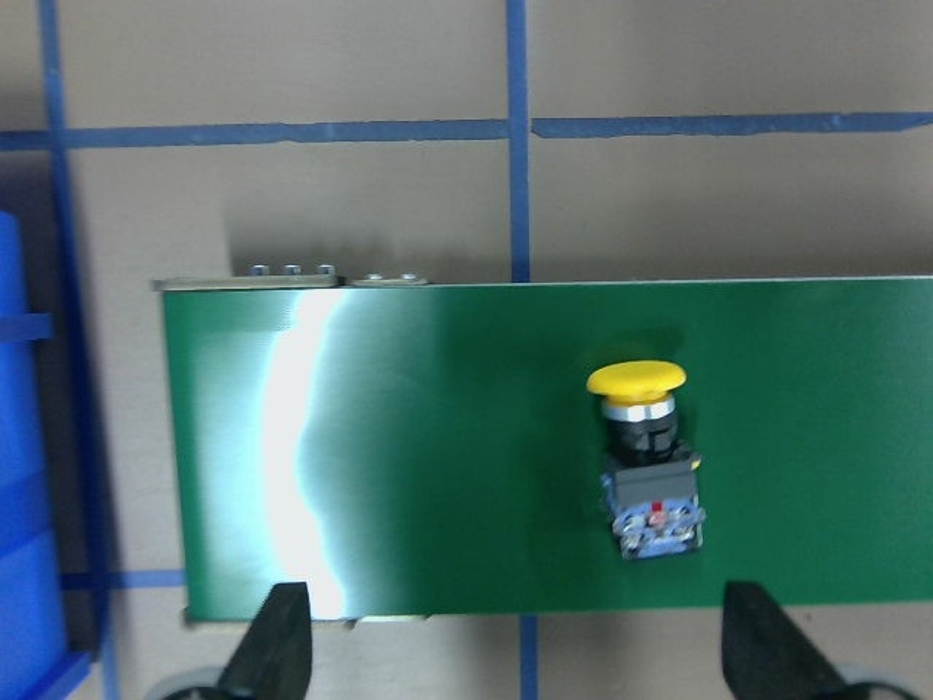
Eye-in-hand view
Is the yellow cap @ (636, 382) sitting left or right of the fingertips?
right
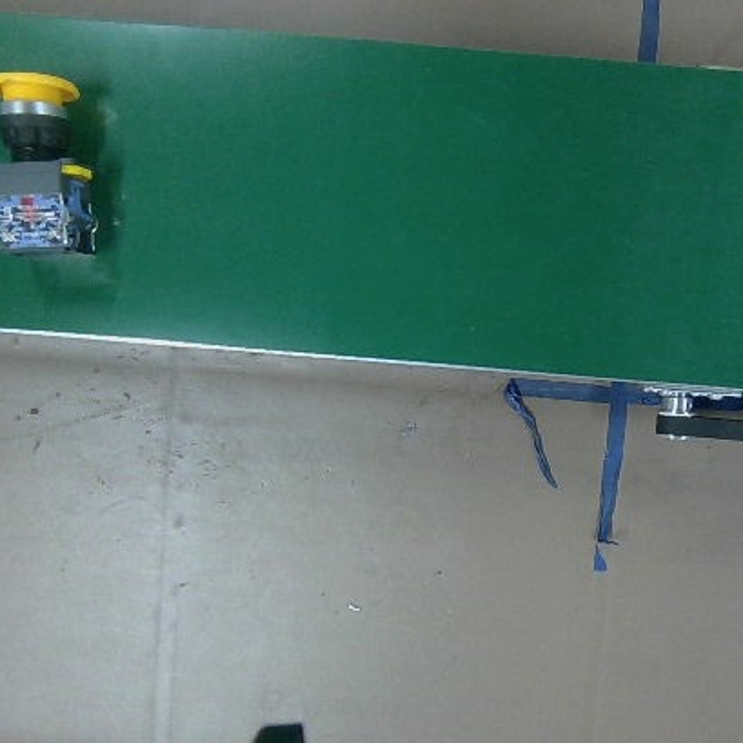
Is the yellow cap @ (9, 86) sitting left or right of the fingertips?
left
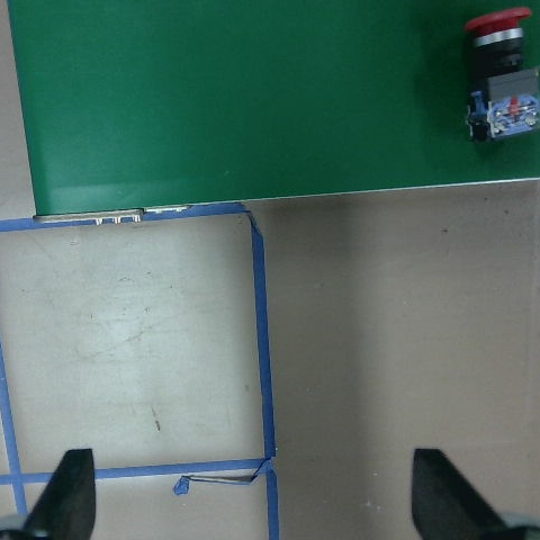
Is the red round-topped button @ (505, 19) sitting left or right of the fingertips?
right
